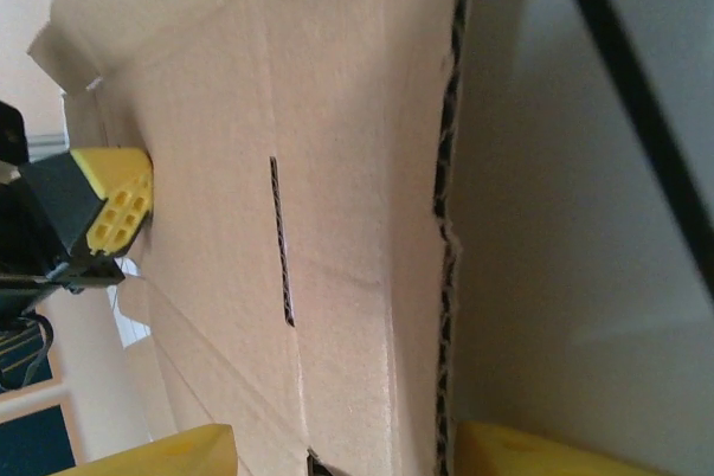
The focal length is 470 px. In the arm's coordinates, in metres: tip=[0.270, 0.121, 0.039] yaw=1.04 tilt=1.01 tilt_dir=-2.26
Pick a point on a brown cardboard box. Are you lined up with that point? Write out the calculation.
Brown cardboard box: at (289, 111)
Going straight down, the gripper lands at: (429, 408)
Offset right in the image ≈ -0.059 m
Offset up in the image ≈ 0.064 m
Image right, in the arm's axes = (cos(yaw), sin(yaw)) = (cos(1.04), sin(1.04)) = (0.506, 0.862)
Image up, in the arm's axes = (-sin(yaw), cos(yaw)) = (-0.862, 0.506)
Move = offset right × image right + offset up × image up = -0.059 × (0.506, 0.862) + 0.064 × (-0.862, 0.506) = (-0.085, -0.018) m
Goal = tip + move = (0.270, 0.121) + (-0.085, -0.018) = (0.185, 0.103) m
Distance to move = √((-0.085)² + (-0.018)²) = 0.087 m
Lined up (within 0.02 m)? 0.087 ≥ 0.02, so no
